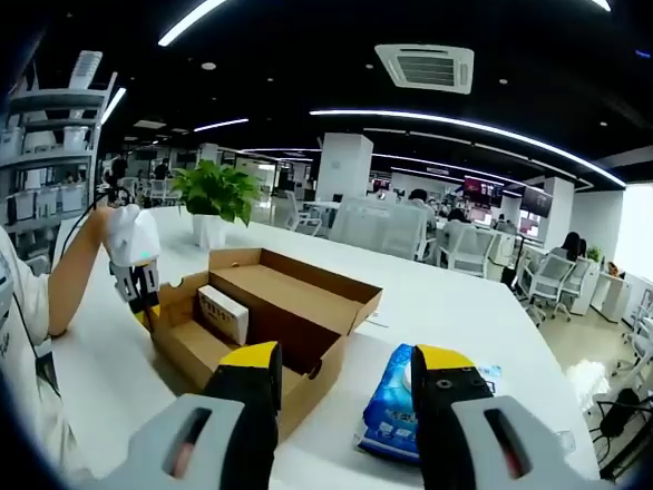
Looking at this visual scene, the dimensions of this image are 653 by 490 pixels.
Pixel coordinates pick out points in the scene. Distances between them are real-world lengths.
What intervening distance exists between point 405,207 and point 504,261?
4030mm

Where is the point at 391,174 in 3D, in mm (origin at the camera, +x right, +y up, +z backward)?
(1392, 1522, -4756)

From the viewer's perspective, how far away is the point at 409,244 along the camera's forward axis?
42.72 inches

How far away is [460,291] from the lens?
72.1cm

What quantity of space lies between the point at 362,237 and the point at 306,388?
101.1 centimetres

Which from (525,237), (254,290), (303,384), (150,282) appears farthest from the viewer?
(525,237)

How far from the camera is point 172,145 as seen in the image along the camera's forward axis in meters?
4.514

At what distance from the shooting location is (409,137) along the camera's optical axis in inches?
180.24

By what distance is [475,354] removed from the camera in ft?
1.236

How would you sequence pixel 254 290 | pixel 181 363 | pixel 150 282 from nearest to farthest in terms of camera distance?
1. pixel 181 363
2. pixel 150 282
3. pixel 254 290

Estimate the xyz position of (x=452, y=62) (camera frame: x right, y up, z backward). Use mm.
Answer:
(1184, 1751, -1490)

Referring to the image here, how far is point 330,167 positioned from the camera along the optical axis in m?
5.248

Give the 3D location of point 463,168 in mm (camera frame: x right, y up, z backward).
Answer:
(2962, 1669, -4314)

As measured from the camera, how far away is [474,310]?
57.8 centimetres

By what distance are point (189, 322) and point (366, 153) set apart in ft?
17.922

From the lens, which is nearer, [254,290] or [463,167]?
[254,290]

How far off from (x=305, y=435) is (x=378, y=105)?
13.013 ft

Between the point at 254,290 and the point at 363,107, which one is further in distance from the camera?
the point at 363,107

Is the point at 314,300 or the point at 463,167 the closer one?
the point at 314,300

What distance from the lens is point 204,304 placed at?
382mm

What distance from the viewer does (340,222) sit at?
1239mm

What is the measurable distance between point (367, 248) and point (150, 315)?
3.350ft

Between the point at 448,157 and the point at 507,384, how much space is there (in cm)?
520.9
